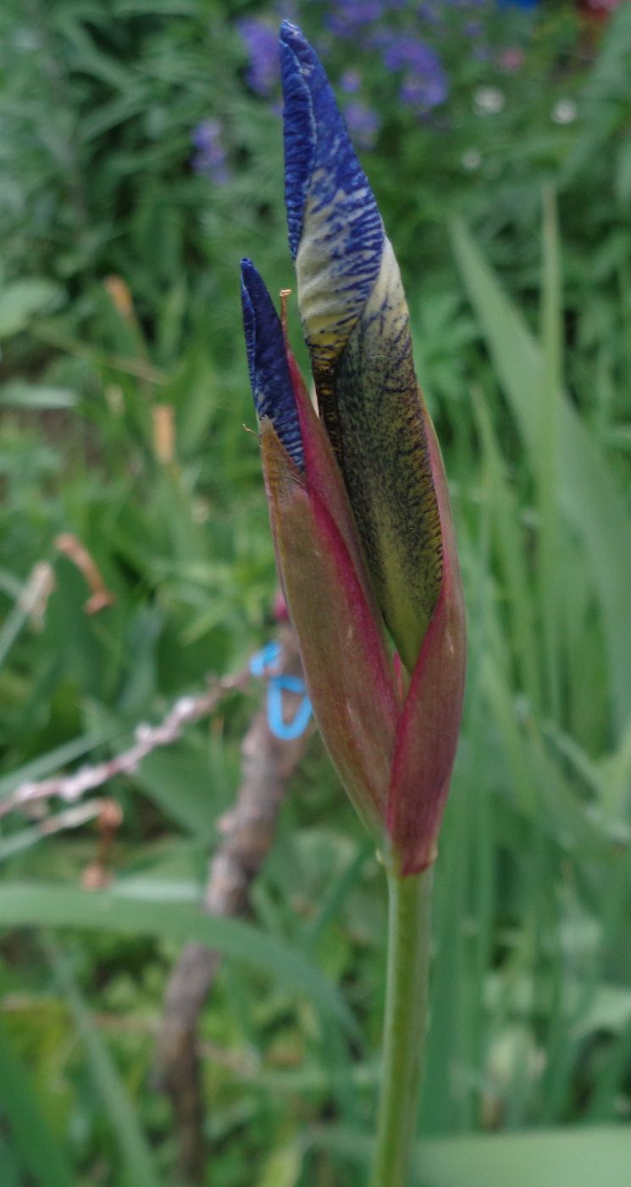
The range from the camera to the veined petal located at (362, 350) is 17.8 centimetres.
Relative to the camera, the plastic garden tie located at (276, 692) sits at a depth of 32.5 centimetres.
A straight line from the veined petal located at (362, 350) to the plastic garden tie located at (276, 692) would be 15.7 centimetres long.
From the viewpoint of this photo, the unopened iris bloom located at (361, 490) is 18.8 centimetres away.
